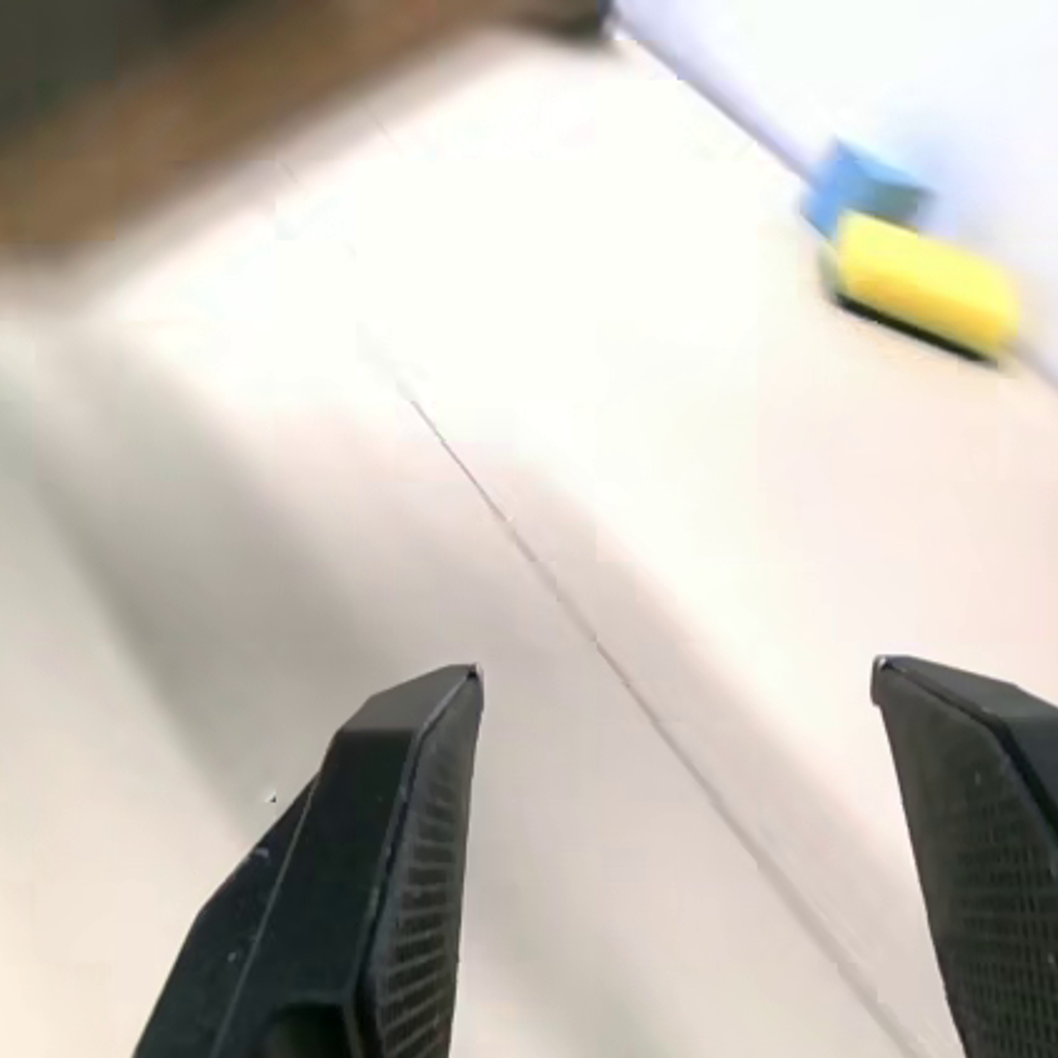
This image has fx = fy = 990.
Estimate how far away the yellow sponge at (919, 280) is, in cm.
53.5
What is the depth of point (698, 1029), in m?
0.23
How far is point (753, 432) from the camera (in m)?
0.41
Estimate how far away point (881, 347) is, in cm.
49.8
